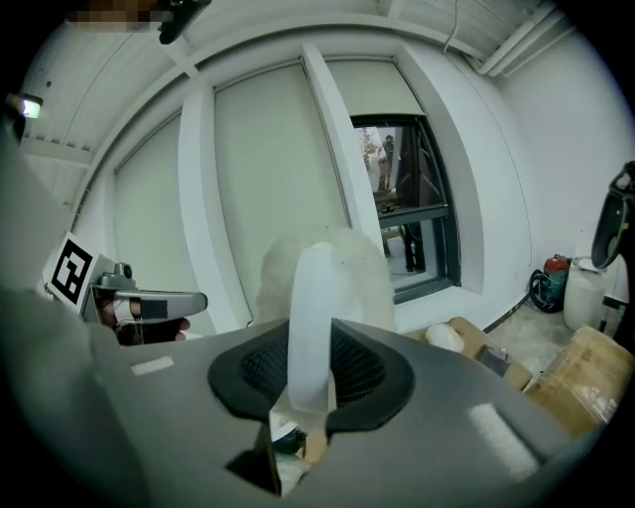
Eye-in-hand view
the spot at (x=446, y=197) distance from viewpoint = 0.896m
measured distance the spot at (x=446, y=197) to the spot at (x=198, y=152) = 1.771m
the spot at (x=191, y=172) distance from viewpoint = 0.718m
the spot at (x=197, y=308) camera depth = 0.143m
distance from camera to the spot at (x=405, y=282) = 1.153m
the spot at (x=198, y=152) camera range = 0.702m
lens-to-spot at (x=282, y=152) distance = 0.847m
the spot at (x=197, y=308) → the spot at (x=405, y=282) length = 1.362m
